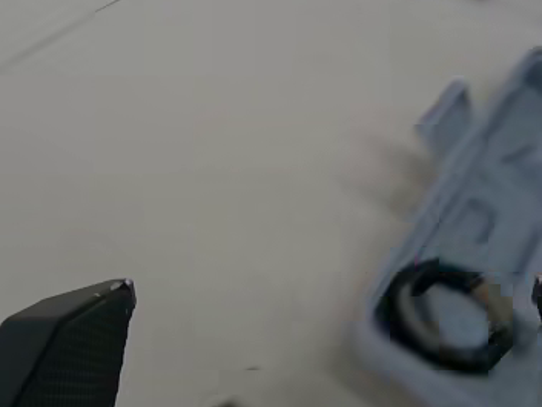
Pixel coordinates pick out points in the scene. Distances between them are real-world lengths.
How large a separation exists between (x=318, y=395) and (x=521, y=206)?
0.380ft

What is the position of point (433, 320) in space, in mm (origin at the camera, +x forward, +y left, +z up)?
(198, -54, -39)

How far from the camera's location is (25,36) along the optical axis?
30.4 cm

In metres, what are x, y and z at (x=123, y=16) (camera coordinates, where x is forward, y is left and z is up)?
(0.320, 0.076, 0.096)

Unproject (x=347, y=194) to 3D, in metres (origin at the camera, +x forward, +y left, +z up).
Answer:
(0.250, -0.031, 0.004)

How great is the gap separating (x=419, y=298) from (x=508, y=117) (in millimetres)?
117

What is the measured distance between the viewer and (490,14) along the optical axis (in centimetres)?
35.5

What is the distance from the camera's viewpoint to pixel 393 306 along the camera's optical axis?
194mm

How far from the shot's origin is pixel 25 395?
0.207 ft

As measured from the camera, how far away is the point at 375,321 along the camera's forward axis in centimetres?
19.0

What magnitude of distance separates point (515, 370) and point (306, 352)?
68 mm

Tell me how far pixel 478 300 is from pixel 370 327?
45mm

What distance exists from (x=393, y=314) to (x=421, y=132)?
80 millimetres

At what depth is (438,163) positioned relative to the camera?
239mm

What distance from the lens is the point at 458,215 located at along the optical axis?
23.3 cm

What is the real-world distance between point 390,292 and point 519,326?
0.153ft

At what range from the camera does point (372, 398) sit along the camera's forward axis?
19.0 centimetres

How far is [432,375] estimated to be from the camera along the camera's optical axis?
0.18 metres
